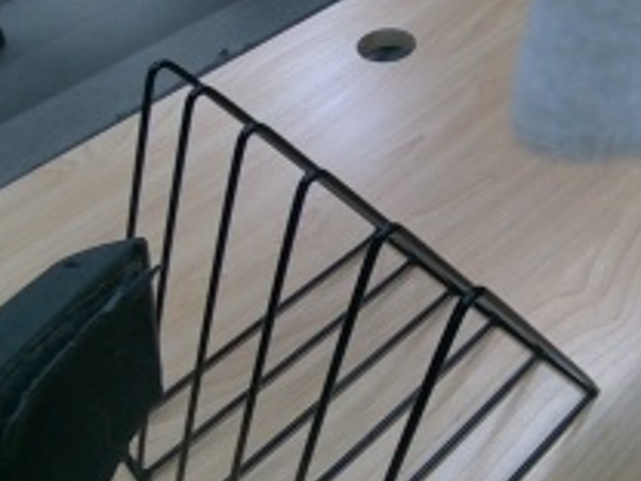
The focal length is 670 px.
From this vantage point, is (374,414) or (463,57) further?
(463,57)

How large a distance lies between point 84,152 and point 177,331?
19.1cm

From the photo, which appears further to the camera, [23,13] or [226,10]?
[23,13]

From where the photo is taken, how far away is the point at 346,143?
0.47m

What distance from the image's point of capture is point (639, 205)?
397 millimetres

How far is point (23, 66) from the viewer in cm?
172.5

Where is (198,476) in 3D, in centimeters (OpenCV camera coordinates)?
(-5.8, 11.4, 33.0)

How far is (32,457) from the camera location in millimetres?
66

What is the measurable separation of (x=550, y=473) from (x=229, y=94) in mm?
364

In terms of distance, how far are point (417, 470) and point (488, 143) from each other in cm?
23.4

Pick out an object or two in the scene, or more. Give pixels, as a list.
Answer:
- wire rack (340,368)

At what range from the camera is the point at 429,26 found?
1.826 ft

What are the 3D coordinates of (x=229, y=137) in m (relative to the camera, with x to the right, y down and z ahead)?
(-0.065, -0.076, 0.494)

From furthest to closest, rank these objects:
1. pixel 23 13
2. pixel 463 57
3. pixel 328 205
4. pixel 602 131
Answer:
1. pixel 23 13
2. pixel 463 57
3. pixel 328 205
4. pixel 602 131

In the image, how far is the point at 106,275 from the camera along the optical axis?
0.08m

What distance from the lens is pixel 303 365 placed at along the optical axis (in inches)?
14.20

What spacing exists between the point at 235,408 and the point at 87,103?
138.9 centimetres

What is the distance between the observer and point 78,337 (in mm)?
72
